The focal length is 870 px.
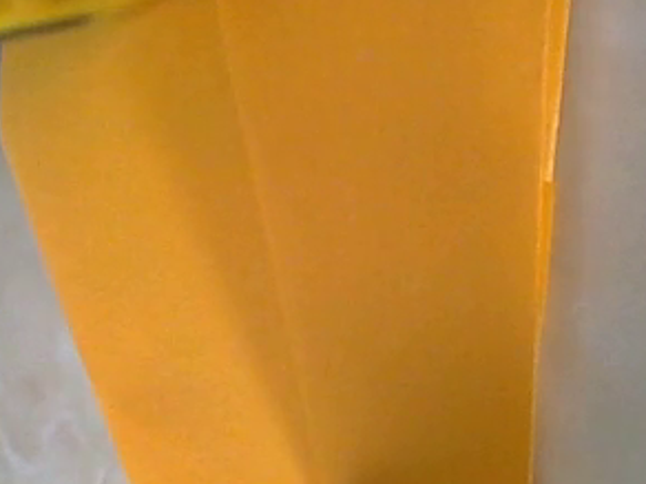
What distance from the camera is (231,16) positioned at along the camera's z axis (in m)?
0.11

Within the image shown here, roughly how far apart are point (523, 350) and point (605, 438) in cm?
1.1

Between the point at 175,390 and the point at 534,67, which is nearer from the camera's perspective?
the point at 534,67

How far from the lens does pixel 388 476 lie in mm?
95

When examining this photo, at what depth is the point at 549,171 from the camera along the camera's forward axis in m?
0.08

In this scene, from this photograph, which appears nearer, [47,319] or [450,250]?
[450,250]

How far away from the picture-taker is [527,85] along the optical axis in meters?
0.09

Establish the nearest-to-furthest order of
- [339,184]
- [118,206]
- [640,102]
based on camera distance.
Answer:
[640,102], [339,184], [118,206]

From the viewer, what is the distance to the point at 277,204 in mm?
105

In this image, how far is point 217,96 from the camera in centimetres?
11.1

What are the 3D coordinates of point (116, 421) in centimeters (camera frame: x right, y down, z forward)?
(-2.9, 2.5, 12.4)

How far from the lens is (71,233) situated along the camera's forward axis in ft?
0.43

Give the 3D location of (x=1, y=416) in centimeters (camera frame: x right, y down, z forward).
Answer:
(-5.3, 2.9, 14.3)

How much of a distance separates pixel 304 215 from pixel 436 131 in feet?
0.07

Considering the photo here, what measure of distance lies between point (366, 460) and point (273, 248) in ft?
0.09

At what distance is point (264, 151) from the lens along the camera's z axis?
0.349 ft

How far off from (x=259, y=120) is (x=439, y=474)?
0.153 feet

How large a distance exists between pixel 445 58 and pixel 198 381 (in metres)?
0.05

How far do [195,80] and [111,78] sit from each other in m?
0.02

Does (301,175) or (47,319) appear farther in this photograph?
(47,319)

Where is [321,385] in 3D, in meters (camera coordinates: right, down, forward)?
(0.000, 0.017, 0.100)

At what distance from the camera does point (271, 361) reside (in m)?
0.10

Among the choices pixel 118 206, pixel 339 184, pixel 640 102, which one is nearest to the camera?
pixel 640 102
